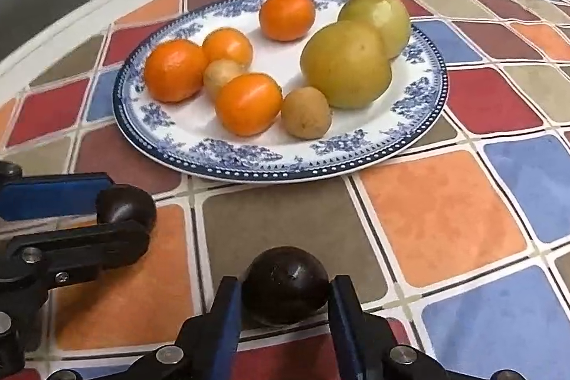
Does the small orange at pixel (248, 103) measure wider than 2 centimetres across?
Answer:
yep
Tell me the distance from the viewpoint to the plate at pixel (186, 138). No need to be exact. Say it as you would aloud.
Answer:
eighteen centimetres
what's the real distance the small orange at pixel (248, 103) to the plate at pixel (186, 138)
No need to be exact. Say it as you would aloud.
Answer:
four centimetres
